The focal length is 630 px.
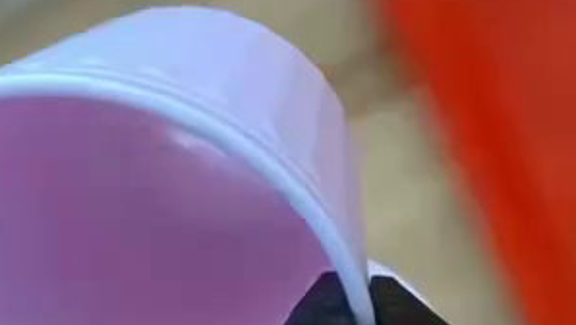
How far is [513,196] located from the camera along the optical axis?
0.213 m

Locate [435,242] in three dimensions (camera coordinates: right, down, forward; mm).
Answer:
(55, 30, 231)

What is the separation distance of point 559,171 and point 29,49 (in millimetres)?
191

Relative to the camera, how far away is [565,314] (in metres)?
0.226

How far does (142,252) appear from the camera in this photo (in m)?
0.150

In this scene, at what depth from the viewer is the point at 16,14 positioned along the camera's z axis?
225mm

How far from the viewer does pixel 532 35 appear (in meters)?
0.201

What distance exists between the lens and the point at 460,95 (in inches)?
8.11

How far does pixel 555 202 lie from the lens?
21.7 centimetres

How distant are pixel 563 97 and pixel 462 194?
1.84 inches

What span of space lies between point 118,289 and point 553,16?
154 millimetres

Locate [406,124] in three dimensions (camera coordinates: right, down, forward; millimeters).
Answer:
(41, -13, 218)

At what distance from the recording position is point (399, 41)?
205mm

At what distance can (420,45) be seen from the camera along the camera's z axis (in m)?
0.202

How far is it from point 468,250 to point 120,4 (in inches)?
5.97

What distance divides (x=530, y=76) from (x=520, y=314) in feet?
0.274

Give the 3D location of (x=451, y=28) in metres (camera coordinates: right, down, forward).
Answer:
(0.053, -0.043, 0.202)

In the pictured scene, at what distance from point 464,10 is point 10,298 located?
6.11 inches
